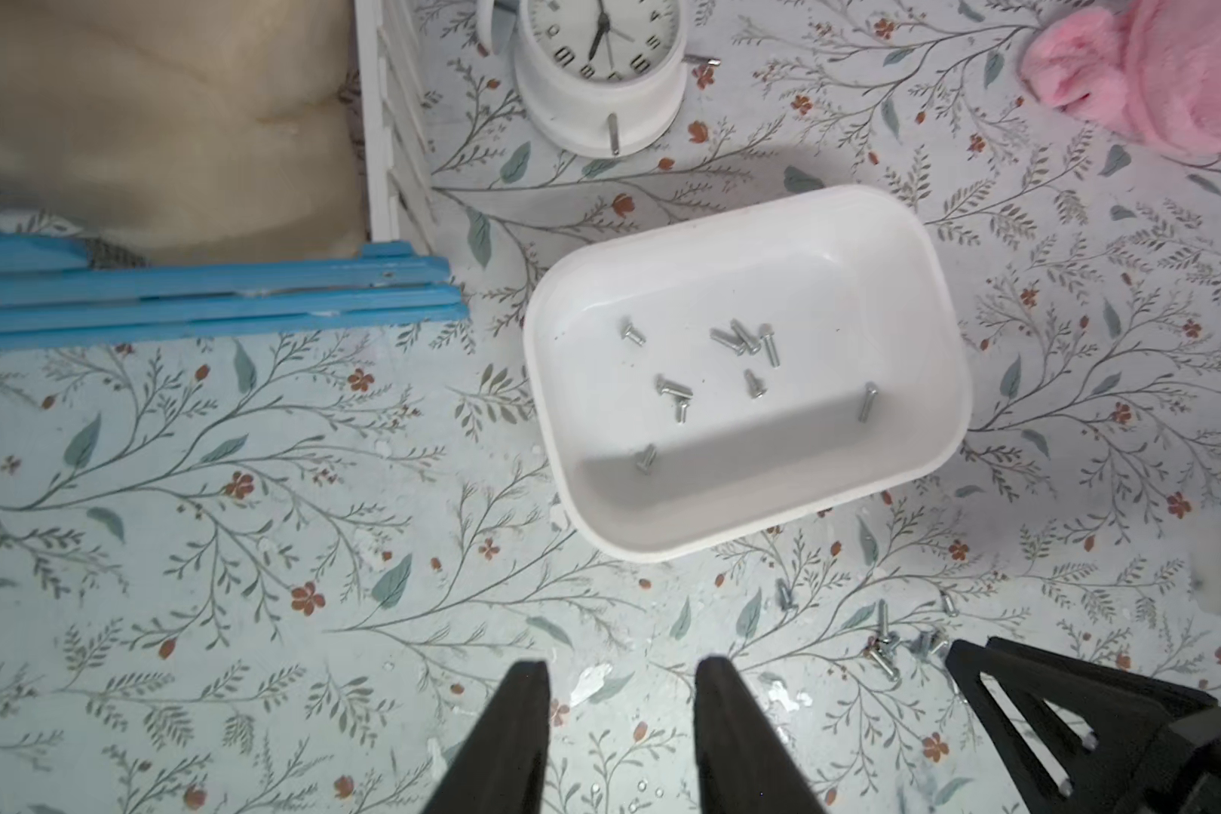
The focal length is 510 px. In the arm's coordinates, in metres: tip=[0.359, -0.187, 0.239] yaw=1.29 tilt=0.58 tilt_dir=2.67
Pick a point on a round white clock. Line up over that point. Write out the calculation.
Round white clock: pixel (598, 7)
Going straight down, the gripper lands at: (596, 539)
Offset right in the picture ≈ 0.001 m
Offset up in the picture ≈ 0.288 m
Picture right, in the arm's axes = (cos(yaw), sin(yaw)) = (cos(1.29), sin(1.29)) = (0.277, 0.961)
Picture up, in the arm's axes = (-sin(yaw), cos(yaw)) = (-0.961, 0.277)
Move = offset right × picture right + offset up × picture up = 0.001 × (0.277, 0.961) + 0.288 × (-0.961, 0.277) = (-0.276, 0.081) m
Target = tip + move = (0.359, -0.187) + (-0.276, 0.081) = (0.083, -0.106) m
Length of the move = √((-0.276)² + 0.081²) = 0.288 m
Already lined up (within 0.02 m)? 0.288 ≥ 0.02, so no
